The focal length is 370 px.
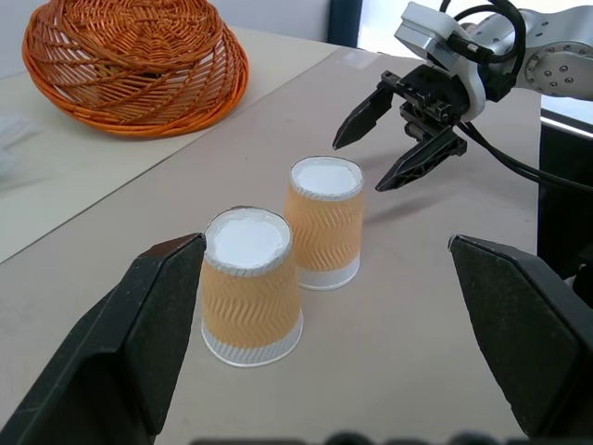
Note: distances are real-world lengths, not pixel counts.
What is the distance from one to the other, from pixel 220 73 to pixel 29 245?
29.8 centimetres

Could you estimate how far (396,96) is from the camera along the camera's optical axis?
532 mm

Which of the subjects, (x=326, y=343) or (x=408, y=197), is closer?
(x=326, y=343)

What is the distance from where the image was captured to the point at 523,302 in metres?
0.071

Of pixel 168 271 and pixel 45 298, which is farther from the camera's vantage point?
pixel 45 298

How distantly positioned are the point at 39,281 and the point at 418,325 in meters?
0.285

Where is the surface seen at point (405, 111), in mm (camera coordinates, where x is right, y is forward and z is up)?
(99, 337, 103)

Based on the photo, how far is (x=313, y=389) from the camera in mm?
219

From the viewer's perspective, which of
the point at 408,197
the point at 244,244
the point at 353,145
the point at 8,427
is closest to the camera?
the point at 8,427

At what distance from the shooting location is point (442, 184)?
1.254 ft

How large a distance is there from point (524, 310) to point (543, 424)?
0.020 metres

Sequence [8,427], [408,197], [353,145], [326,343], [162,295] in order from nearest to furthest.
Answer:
[8,427], [162,295], [326,343], [408,197], [353,145]

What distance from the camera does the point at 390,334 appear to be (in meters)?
0.250

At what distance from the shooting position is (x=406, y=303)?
269 millimetres

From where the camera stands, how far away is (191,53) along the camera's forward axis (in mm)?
438

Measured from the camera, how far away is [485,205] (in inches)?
14.12

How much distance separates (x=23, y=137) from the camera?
0.427 metres

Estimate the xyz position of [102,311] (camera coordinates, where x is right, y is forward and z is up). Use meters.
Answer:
(-0.035, 0.065, -0.016)

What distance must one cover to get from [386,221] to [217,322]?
18.7 centimetres

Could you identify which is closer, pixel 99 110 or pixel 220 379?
pixel 220 379

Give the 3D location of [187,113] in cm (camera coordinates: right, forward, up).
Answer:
(-13.6, 44.8, 13.5)

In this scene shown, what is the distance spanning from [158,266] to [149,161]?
0.360 m

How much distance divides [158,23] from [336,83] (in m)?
0.279
